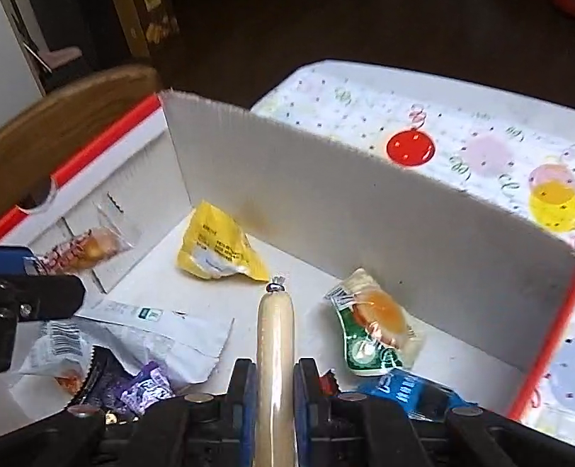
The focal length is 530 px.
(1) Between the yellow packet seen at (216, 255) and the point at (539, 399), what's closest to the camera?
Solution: the point at (539, 399)
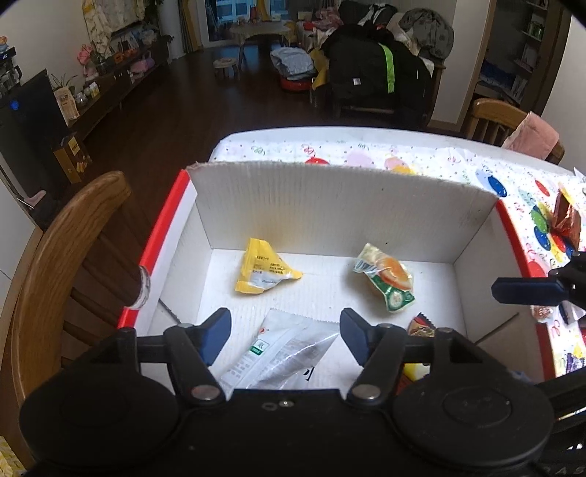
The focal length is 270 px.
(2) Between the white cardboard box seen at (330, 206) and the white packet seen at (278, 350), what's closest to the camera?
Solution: the white packet
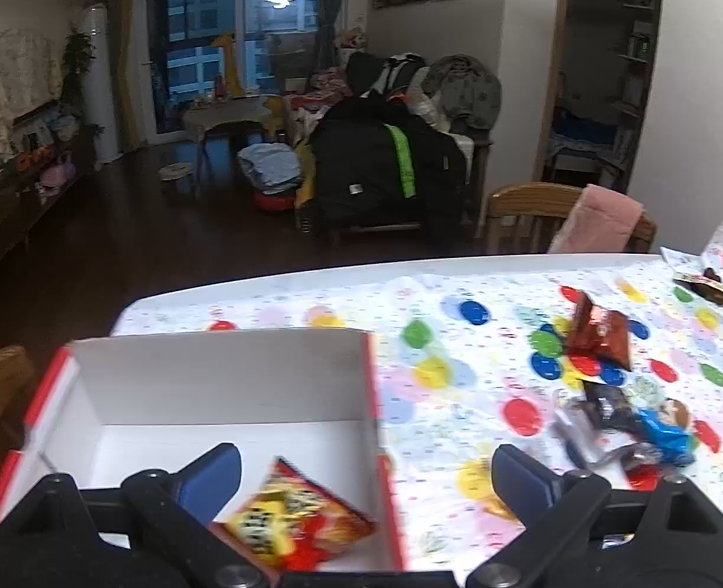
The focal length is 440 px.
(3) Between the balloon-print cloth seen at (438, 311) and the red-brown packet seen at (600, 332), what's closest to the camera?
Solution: the red-brown packet
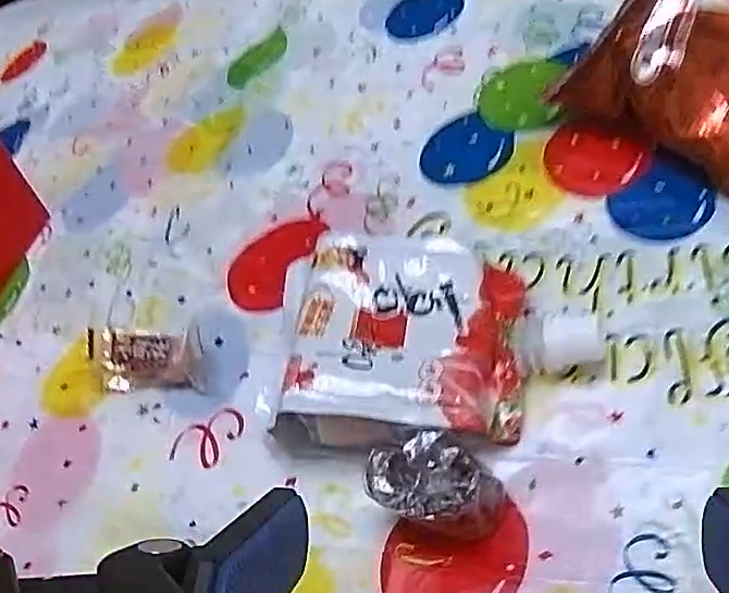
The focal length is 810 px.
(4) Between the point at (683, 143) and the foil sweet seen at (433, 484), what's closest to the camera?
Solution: the foil sweet seen at (433, 484)
